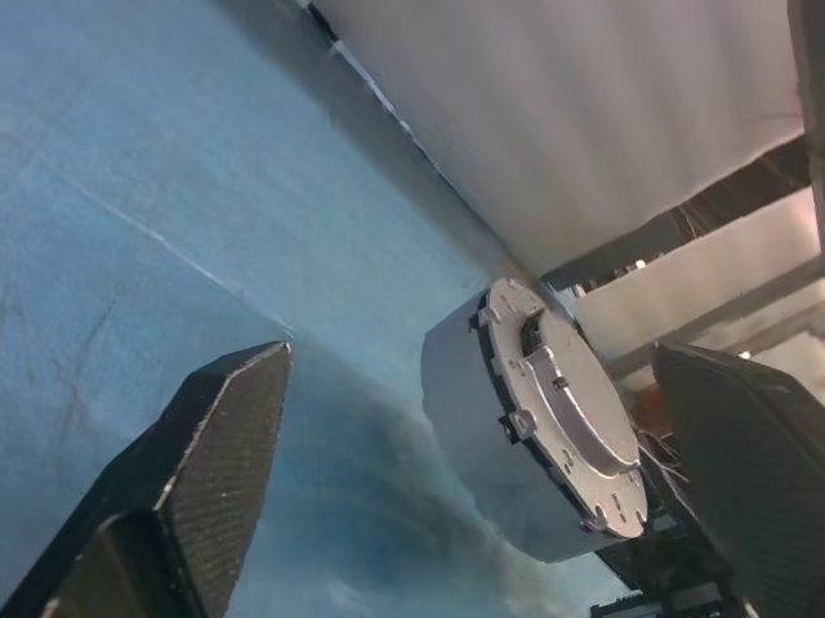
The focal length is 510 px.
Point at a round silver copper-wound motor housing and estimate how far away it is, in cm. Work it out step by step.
Location: (525, 411)
Opposite edges: (461, 307), (605, 544)
Apparent size = √((605 − 461)² + (544 − 307)²) = 277 px
Physical size ≈ 9.1 cm
Depth = focal length × physical size / apparent size = 510 × 9.1 / 277 = 16.8 cm
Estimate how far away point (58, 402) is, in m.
0.13
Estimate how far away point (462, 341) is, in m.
0.18
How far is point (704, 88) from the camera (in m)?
0.64
